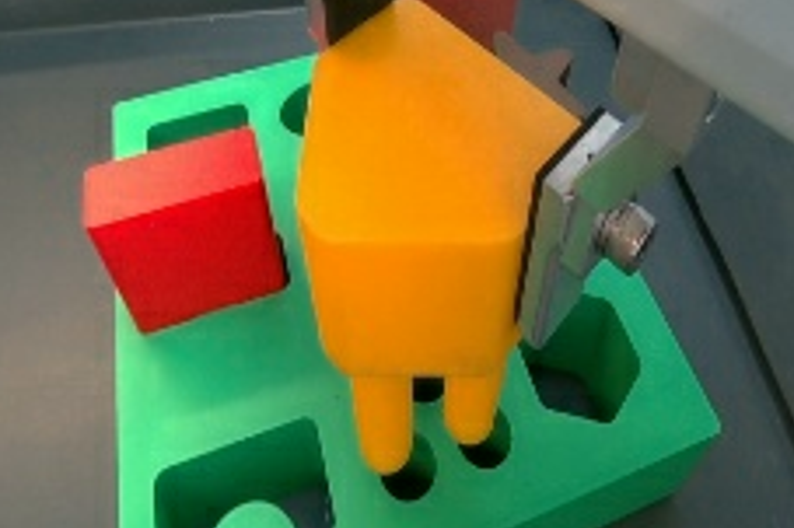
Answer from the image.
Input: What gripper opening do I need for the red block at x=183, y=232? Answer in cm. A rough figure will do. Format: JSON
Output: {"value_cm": 6}
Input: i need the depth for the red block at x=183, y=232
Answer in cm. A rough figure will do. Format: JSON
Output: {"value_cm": 20}
